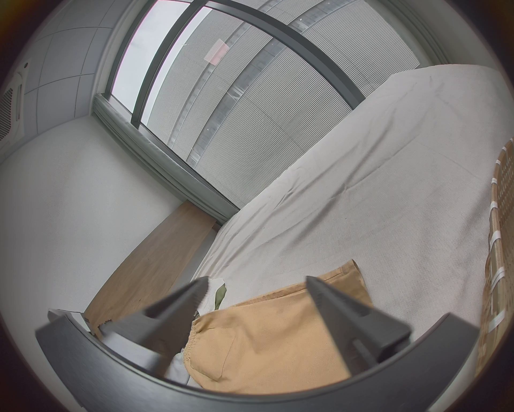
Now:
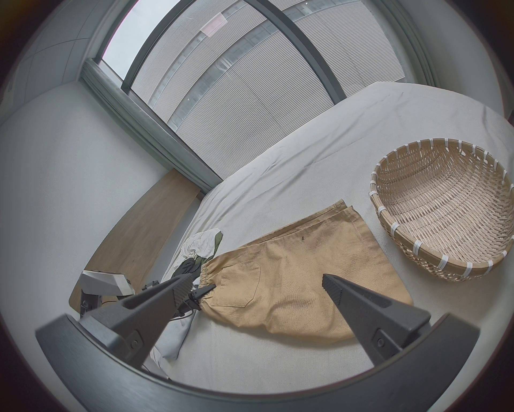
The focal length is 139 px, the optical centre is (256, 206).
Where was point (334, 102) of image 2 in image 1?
[352, 107]
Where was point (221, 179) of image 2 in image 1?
[237, 209]
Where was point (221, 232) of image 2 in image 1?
[224, 286]
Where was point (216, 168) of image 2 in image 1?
[232, 197]
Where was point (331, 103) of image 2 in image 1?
[348, 109]
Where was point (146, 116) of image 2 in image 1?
[155, 148]
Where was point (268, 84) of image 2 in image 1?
[275, 99]
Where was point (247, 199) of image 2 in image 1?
[257, 243]
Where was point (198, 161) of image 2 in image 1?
[211, 191]
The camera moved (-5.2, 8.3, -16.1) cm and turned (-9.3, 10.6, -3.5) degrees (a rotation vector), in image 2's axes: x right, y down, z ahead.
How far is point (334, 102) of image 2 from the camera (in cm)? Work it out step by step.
Same point in image 1: (352, 107)
Lens distortion: too large to triangulate
Estimated depth ≈ 88.1 cm
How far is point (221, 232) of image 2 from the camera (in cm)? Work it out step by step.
Same point in image 1: (224, 286)
Lens distortion: too large to triangulate
Estimated depth ≈ 62.6 cm
